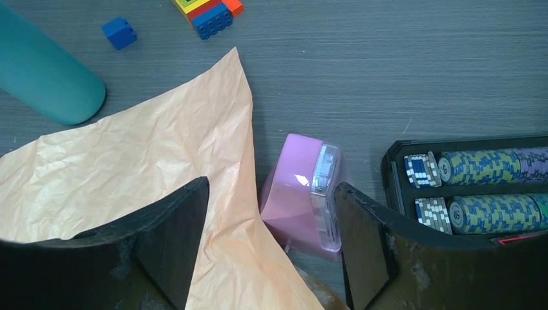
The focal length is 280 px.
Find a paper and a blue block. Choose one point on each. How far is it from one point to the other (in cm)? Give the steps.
Paper: at (95, 170), depth ≈ 41.7 cm
Blue block: at (119, 31), depth ≈ 48.3 cm
Difference across the image ≈ 23.8 cm
Depth difference = 48.3 − 41.7 = 6.6 cm
Straight-line distance = √(difference across the image² + depth difference²) = √(23.8² + 6.6²) = 24.7 cm
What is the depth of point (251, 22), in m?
0.495
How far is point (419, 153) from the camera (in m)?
0.319
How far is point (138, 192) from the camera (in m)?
0.393
